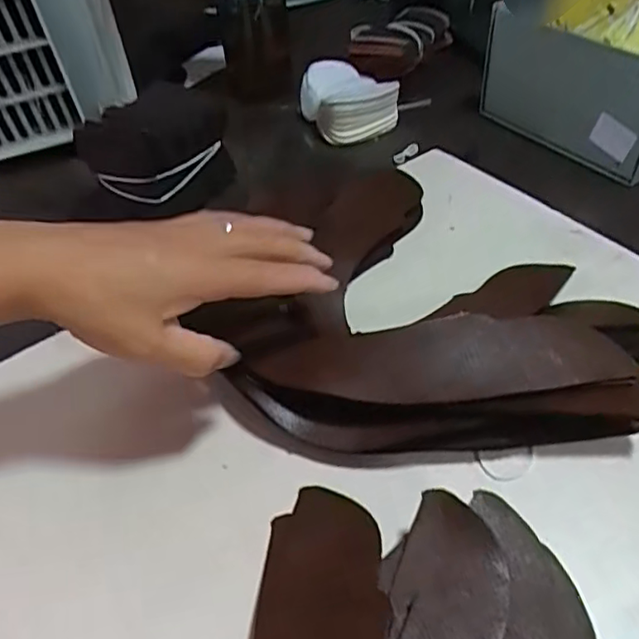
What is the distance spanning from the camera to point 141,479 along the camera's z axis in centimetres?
35.3

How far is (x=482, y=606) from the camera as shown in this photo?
25.5 cm

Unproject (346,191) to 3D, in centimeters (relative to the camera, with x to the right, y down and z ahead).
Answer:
(2.3, -10.9, 51.3)

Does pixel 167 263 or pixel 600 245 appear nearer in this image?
pixel 167 263

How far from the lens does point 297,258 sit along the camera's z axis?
345 mm

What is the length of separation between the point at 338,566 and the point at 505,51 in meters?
0.561

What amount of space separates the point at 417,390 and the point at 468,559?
9.2 centimetres

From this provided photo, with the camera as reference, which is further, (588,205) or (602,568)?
(588,205)

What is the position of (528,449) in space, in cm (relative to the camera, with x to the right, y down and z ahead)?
(12.1, 7.6, 34.9)

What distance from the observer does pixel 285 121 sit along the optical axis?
28.15 inches

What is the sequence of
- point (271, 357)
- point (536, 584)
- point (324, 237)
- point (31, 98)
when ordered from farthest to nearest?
1. point (31, 98)
2. point (324, 237)
3. point (271, 357)
4. point (536, 584)

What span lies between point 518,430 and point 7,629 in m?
0.285

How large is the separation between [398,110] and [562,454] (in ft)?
1.463

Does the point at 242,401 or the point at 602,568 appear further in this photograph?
the point at 242,401

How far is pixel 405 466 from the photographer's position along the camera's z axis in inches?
13.56

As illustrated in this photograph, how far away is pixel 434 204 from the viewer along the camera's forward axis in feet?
1.728

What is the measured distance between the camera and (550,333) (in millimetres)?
362

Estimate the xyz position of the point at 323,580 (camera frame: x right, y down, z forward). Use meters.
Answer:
(0.002, 0.122, 0.280)

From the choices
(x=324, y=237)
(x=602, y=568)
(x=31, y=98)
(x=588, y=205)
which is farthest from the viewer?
(x=31, y=98)

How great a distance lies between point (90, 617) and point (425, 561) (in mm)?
170

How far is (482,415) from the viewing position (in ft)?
1.073

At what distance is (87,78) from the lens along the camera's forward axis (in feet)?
2.262

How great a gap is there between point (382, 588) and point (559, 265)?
29.7 centimetres
